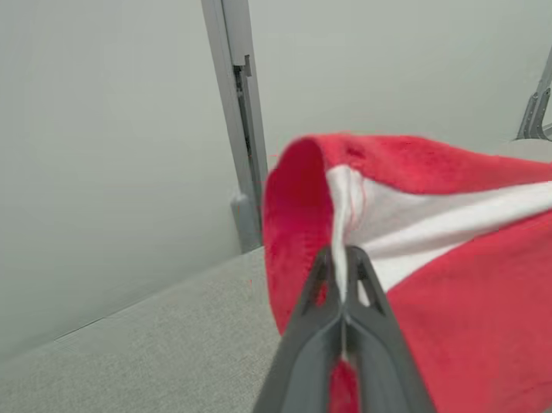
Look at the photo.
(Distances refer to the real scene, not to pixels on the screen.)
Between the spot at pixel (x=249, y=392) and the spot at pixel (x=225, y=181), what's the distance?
Roughly 0.481 metres.
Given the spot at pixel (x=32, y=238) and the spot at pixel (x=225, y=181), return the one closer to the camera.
The spot at pixel (x=32, y=238).
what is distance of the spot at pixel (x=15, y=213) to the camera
Roughly 0.619 metres.
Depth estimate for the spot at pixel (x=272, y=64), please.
Roughly 0.676 metres.
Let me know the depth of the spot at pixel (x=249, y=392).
Roughly 0.327 metres.
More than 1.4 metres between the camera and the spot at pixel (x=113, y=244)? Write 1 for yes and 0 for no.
0
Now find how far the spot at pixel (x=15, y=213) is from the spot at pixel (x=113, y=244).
Roughly 0.149 metres.
